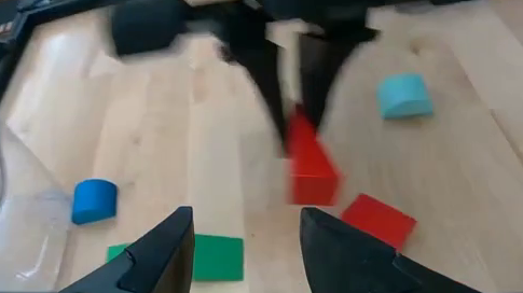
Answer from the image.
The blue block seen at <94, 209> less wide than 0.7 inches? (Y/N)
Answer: N
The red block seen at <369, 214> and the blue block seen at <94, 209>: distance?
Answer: 8.0 inches
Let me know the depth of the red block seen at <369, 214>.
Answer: 8.5 inches
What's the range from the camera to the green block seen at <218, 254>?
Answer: 9.6 inches
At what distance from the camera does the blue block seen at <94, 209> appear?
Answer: 11.1 inches
